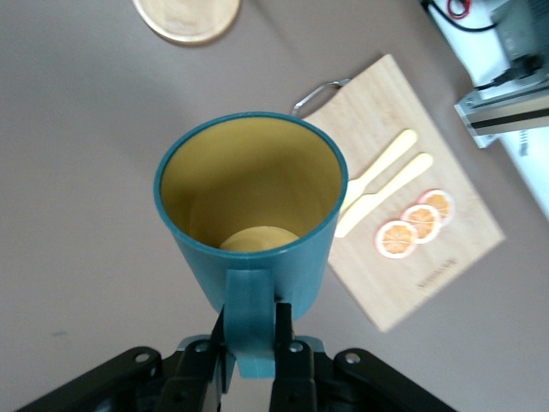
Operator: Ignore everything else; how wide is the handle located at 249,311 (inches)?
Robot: It's about 0.7 inches across.
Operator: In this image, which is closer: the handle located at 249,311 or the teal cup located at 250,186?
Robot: Going with the handle.
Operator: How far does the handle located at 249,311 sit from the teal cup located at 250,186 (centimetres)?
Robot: About 8.8 centimetres, straight-line.
